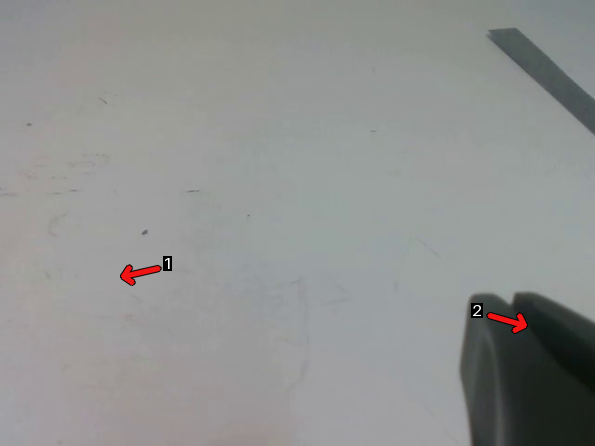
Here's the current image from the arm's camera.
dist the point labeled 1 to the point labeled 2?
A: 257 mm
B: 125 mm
A
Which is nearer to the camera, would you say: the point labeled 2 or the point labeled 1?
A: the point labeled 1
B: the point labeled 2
B
